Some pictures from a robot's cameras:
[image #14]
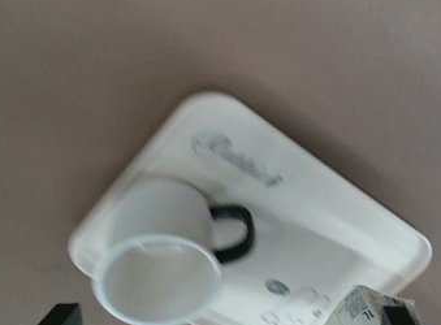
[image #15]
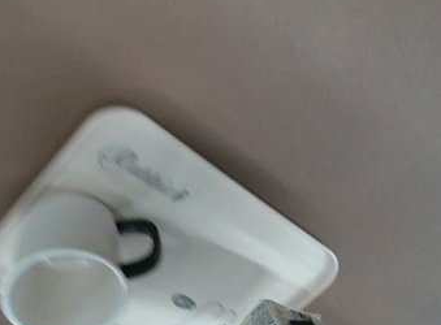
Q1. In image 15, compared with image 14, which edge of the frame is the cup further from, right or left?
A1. right

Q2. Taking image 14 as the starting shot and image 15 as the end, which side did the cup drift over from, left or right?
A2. right

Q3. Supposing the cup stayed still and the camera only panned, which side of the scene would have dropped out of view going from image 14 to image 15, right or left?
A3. left

